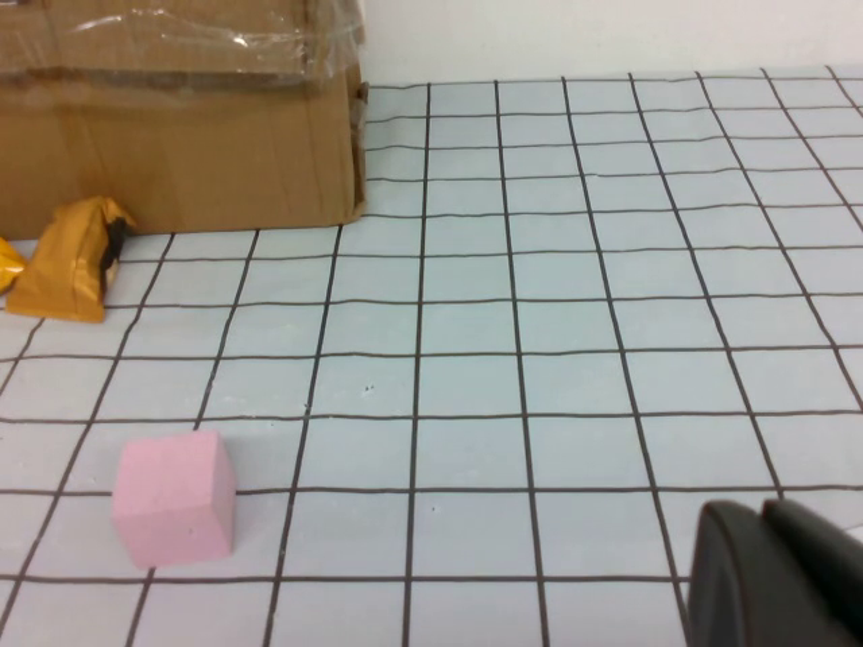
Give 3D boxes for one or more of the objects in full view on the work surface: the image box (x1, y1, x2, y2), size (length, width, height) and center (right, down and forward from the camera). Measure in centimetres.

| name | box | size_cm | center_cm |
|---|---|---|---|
| pink cube | [112, 431, 236, 569] | [4.0, 3.7, 3.8] | [-10.1, 7.3, 33.0] |

